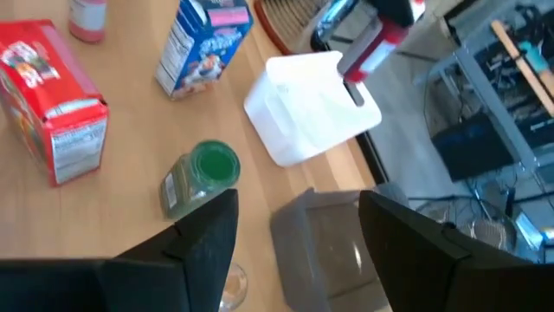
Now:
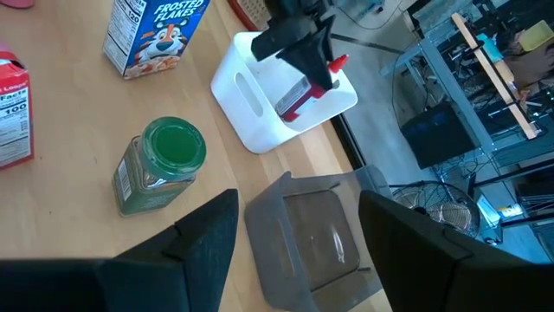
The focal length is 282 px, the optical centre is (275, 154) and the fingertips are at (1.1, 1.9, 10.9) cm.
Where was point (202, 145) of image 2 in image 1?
[237, 164]
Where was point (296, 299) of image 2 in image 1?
[313, 304]
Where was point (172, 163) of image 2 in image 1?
[212, 179]
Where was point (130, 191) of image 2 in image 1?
[175, 200]
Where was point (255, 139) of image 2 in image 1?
[282, 154]
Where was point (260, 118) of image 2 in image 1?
[287, 136]
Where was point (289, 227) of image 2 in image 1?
[310, 237]
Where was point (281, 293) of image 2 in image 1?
[301, 297]
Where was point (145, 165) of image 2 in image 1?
[190, 180]
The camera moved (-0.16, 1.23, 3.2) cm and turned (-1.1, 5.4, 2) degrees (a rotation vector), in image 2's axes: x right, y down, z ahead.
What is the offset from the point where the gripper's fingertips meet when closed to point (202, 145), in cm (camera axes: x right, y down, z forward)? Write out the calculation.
In image 1: (237, 164)
Lens distortion: small
Without the rotation = (237, 164) rotated by (1.1, -5.4, -2) degrees = (210, 161)
Parallax in y = 161 - 145 = 16 px
Pixels from centre = 161 - 154 = 7 px
Depth = (focal length · move down - pixels from centre · move ahead) / parallax = (282 · 1.23 - 7 · 3.2) / 16 = (346.86 - 22.4) / 16 = 324.46 / 16 = 20.3 cm
Right of the camera = (x - centre x) · depth / focal length = (202 - 275) · 20.3 / 282 = -5.3 cm
Down from the camera = (y - centre y) · depth / focal length = (145 - 154) · 20.3 / 282 = -0.6 cm
Offset = (right, down, depth) - fingertips = (-5.3, -0.6, 20.3) - (1.1, 1.9, 10.9) = (-6.4, -2.5, 9.4) cm
Between the fingers? no
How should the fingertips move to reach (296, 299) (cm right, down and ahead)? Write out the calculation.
In image 1: (313, 304)
Lens distortion: small
Without the rotation = (313, 304) rotated by (1.1, -5.4, -2) degrees = (291, 295)
Parallax in x = 291 - 296 = -5 px, too small to triangulate
Depth by eye ≈ 25.7 cm
Right of the camera = (x - centre x) · depth / focal length = (296 - 275) · 25.7 / 282 = 1.9 cm
Down from the camera = (y - centre y) · depth / focal length = (299 - 154) · 25.7 / 282 = 13.2 cm
Offset = (right, down, depth) - fingertips = (1.9, 13.2, 25.7) - (1.1, 1.9, 10.9) = (0.8, 11.3, 14.8) cm
Between the fingers? no
